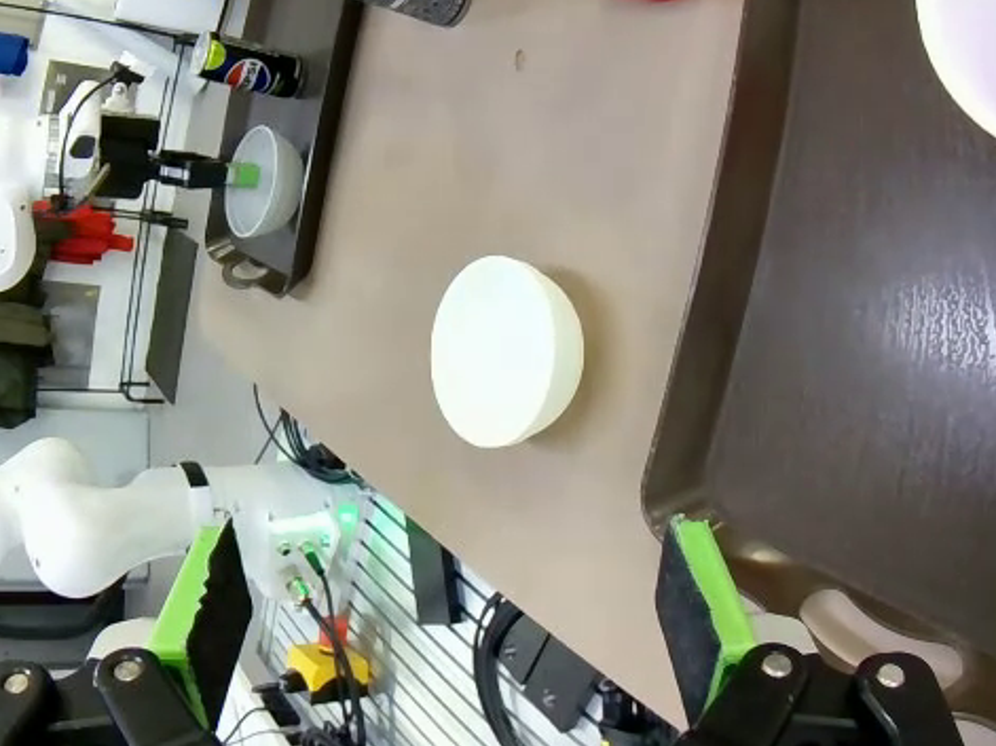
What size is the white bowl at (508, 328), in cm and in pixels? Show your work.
Actual size ≈ 10.6 cm
Opposite edges: (507, 258), (507, 444)
Size in pixels = 444 - 258 = 186 px
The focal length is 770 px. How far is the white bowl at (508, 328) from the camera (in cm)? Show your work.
Distance from the camera = focal length * actual size / size in pixels = 770 * 10.6 / 186 = 43.9 cm
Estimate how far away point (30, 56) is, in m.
3.343
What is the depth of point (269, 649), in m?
1.129
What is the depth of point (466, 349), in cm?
47.4
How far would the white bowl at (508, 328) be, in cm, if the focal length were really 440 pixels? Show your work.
Distance from the camera = focal length * actual size / size in pixels = 440 * 10.6 / 186 = 25.1 cm
